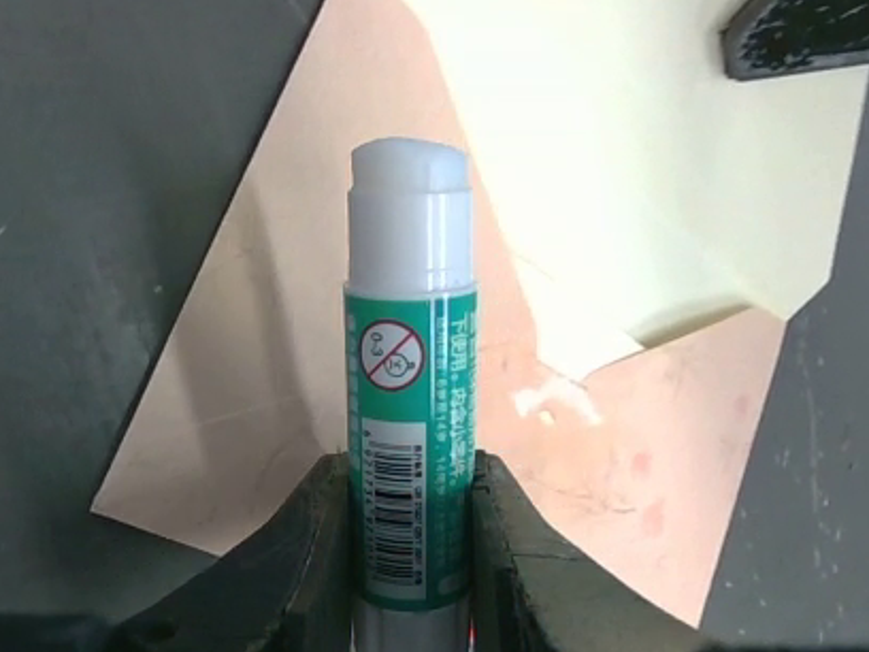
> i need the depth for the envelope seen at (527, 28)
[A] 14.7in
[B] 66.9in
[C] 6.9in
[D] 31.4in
C
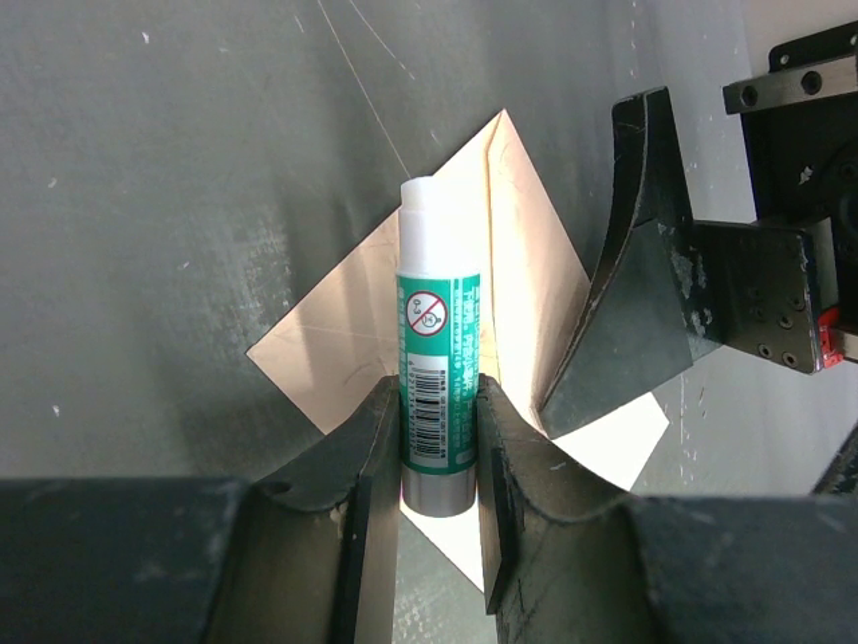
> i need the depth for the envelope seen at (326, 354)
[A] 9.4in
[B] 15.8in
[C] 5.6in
C
